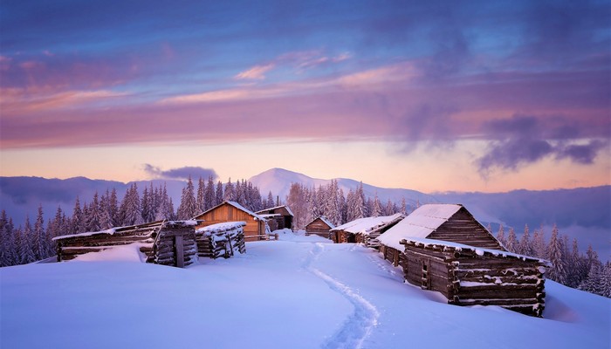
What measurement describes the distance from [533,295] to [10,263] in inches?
3752

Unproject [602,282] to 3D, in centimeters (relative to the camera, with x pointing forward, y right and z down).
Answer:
(6219, 5425, 1968)

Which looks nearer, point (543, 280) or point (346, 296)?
point (346, 296)

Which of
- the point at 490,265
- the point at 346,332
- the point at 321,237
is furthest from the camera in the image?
the point at 321,237

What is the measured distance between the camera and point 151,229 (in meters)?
19.7

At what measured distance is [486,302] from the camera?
16953mm

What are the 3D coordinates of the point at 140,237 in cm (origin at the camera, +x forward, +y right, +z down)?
(1955, -949, 363)

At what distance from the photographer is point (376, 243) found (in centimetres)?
3759

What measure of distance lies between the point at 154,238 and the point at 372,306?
12.9 m

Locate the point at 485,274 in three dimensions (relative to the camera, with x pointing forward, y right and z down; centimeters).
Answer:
(1709, 904, 501)

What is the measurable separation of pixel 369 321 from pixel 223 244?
1651cm

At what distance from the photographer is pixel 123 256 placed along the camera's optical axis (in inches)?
702

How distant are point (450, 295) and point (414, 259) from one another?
4.60 m

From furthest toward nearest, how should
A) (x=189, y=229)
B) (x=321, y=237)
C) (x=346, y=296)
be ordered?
(x=321, y=237)
(x=189, y=229)
(x=346, y=296)

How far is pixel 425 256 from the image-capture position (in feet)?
64.3

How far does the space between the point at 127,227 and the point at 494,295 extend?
2035cm

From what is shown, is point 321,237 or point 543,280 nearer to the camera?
point 543,280

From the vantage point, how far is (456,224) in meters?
25.9

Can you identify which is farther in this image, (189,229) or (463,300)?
(189,229)

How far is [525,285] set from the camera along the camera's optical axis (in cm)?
1745

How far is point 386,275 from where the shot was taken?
23.6 metres

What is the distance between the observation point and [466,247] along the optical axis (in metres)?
16.9

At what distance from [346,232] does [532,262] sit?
4172 centimetres
